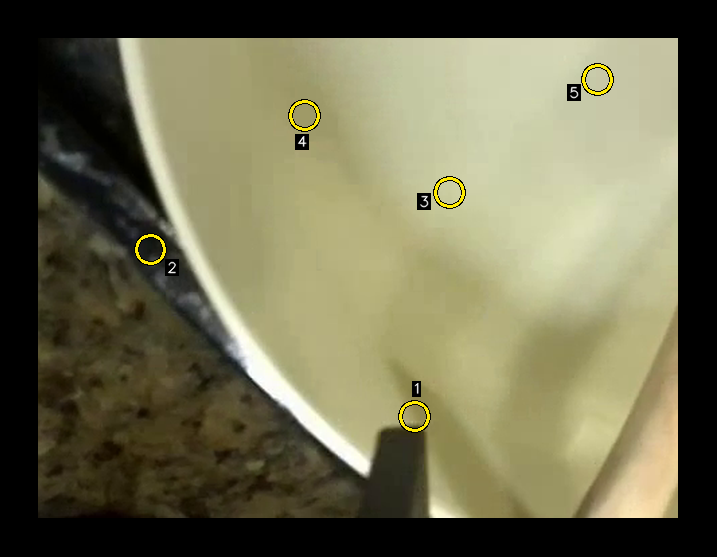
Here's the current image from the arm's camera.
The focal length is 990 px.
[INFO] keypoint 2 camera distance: 27.6 cm.
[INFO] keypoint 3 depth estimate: 24.7 cm.
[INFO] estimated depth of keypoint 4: 22.2 cm.
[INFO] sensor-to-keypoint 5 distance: 23.4 cm.
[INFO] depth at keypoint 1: 25.2 cm.
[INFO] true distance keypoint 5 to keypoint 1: 9.5 cm.
